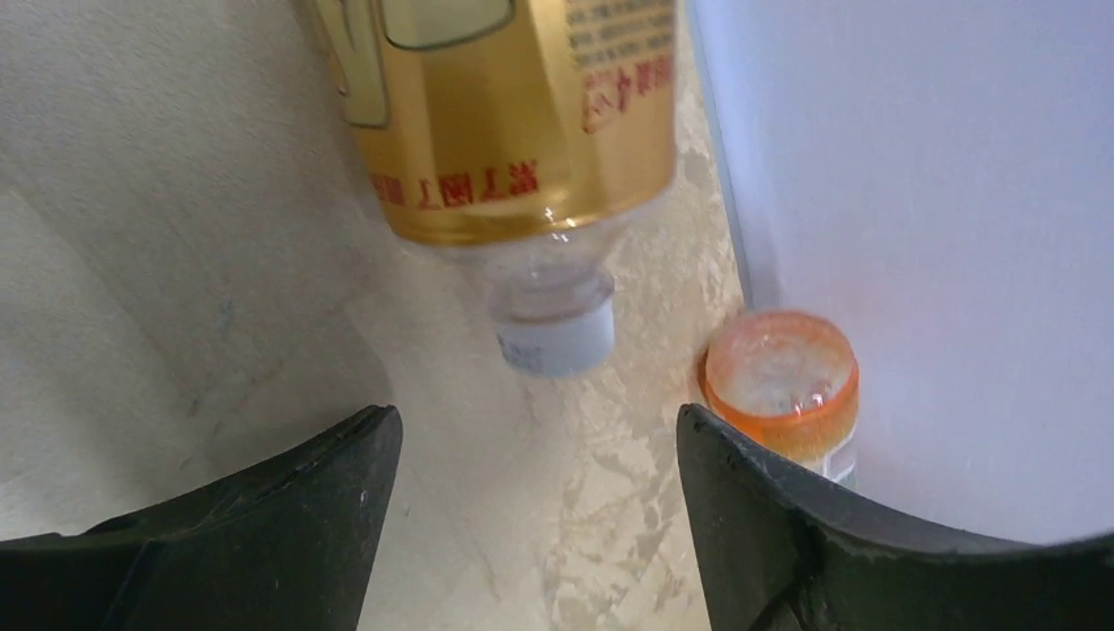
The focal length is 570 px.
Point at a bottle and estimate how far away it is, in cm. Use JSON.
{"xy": [509, 92], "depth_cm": 8.7}
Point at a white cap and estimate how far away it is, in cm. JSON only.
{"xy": [555, 347], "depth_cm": 13.2}
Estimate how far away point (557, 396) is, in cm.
20.5
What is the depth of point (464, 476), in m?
0.185
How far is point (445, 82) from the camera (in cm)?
8.6
